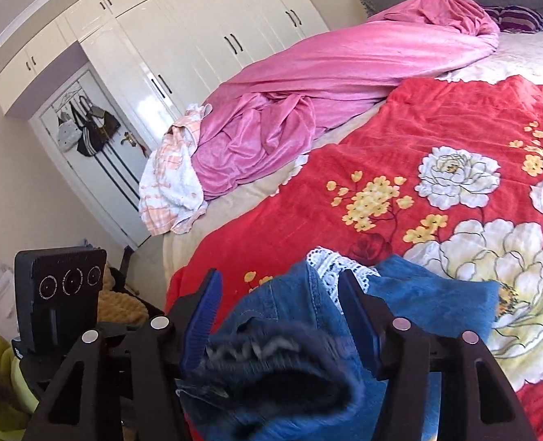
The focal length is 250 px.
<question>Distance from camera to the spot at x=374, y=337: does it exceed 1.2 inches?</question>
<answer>yes</answer>
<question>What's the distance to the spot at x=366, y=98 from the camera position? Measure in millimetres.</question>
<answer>596 millimetres</answer>
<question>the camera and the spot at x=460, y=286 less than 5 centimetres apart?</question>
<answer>no</answer>
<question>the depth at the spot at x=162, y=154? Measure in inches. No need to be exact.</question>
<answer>28 inches</answer>
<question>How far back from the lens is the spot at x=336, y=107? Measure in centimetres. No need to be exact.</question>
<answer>61 centimetres</answer>
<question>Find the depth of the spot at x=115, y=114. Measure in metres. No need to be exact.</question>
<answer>2.11 metres</answer>
